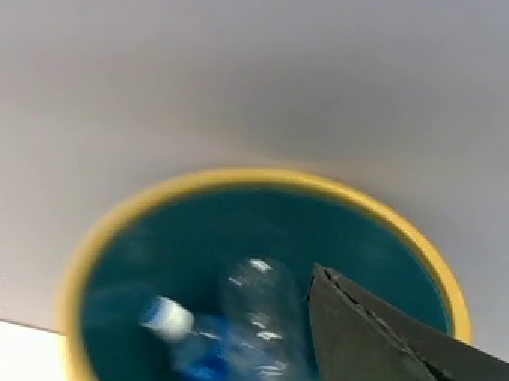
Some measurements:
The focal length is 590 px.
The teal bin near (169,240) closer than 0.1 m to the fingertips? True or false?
false
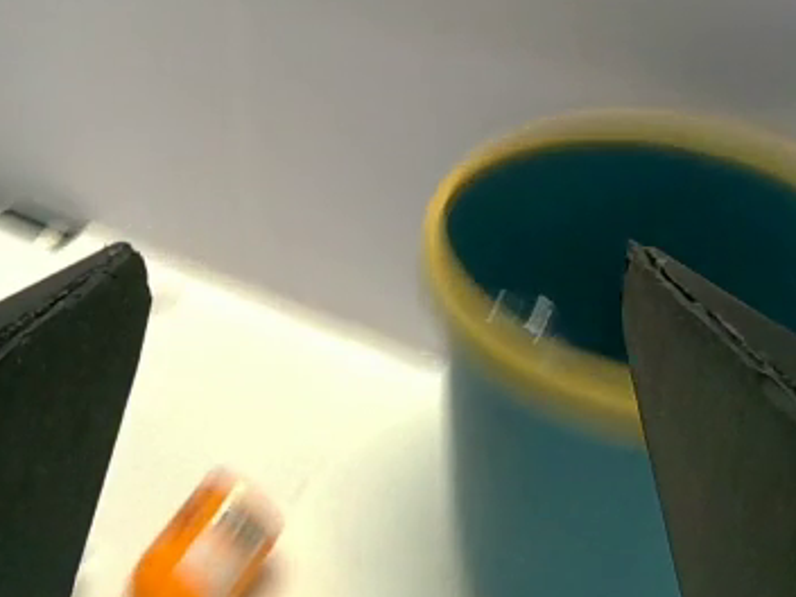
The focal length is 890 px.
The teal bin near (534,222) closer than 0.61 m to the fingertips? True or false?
true
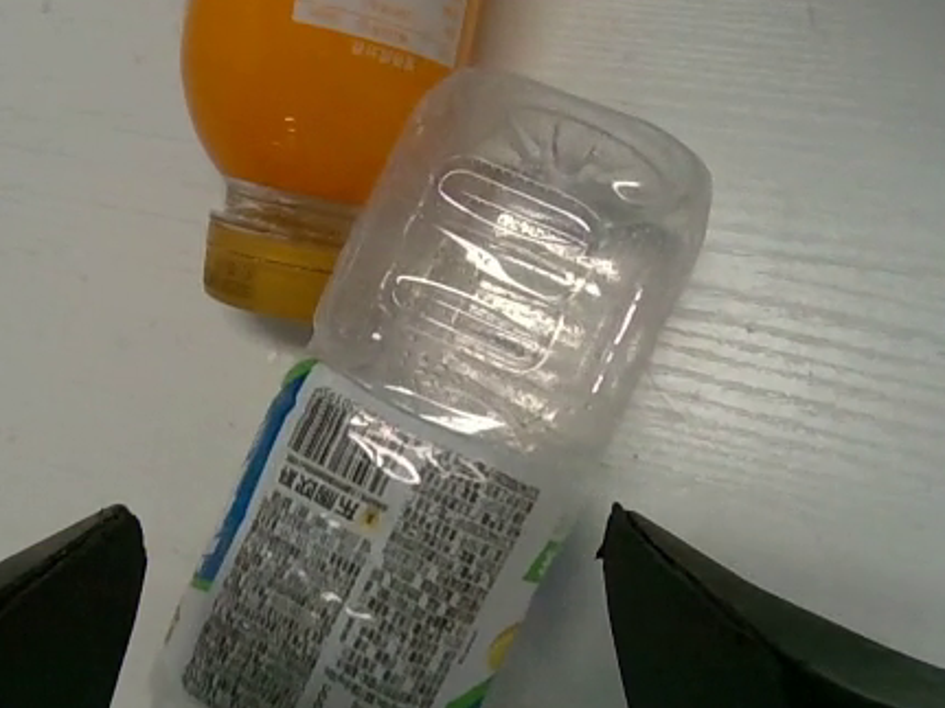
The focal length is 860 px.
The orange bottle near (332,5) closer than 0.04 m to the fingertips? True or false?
false
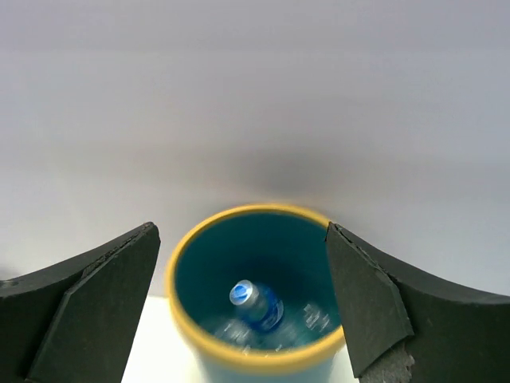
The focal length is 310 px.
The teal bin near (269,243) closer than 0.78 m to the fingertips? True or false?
true
